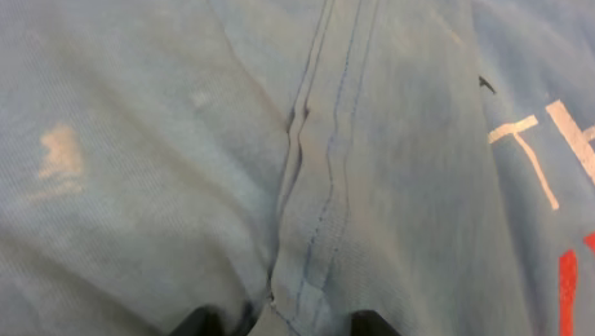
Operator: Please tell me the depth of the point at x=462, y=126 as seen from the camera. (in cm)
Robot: 13.5 centimeters
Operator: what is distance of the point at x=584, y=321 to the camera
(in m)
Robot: 0.123 meters
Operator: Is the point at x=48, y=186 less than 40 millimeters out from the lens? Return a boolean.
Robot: false
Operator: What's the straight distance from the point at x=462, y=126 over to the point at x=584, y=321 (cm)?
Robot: 6.7 centimeters
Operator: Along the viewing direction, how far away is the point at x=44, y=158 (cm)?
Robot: 10.3 centimeters
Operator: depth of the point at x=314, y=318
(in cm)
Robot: 10.3 centimeters
